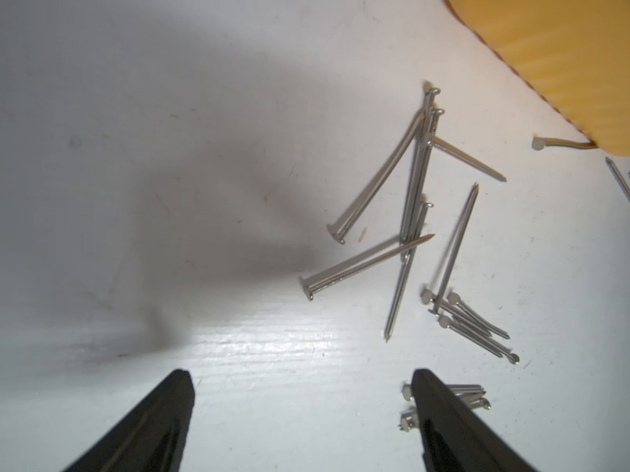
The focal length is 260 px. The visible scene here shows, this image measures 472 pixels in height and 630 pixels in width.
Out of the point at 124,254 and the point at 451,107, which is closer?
the point at 124,254

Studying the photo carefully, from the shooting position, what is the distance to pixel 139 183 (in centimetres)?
9.1

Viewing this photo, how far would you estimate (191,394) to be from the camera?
9.6cm

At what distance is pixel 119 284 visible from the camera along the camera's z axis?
3.71 inches

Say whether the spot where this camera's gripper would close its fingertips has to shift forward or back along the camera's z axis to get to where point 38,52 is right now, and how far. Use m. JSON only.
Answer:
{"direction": "back", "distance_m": 0.021}

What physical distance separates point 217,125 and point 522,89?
0.175 metres

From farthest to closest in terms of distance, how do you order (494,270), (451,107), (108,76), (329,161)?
1. (494,270)
2. (451,107)
3. (329,161)
4. (108,76)

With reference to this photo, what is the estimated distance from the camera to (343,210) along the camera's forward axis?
126 mm

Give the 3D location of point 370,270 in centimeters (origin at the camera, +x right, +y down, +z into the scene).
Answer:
(2.8, 1.6, 13.8)

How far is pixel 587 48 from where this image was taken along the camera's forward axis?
123 millimetres

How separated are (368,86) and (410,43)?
0.030 metres

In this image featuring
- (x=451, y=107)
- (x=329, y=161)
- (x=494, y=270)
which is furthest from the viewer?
(x=494, y=270)

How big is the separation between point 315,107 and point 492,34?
0.327ft

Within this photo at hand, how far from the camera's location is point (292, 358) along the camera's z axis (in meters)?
0.129

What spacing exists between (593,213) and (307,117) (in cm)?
24.2

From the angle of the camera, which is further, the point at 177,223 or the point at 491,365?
the point at 491,365

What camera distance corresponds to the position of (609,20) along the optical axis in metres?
0.108

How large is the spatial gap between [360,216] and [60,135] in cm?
11.6

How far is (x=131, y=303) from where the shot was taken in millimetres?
97

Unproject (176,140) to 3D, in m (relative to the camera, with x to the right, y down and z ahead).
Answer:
(-0.050, -0.032, 0.093)

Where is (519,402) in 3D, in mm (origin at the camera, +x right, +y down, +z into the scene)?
(162, 124, 220)

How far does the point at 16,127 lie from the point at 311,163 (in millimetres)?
97

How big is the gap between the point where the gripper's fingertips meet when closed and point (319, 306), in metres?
0.038

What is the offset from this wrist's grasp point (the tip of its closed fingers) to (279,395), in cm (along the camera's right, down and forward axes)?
(-1.4, 2.4, 3.4)

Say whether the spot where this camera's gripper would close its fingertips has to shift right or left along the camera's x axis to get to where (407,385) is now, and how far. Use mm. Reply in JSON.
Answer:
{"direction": "right", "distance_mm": 59}

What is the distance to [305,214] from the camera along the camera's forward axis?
0.118m
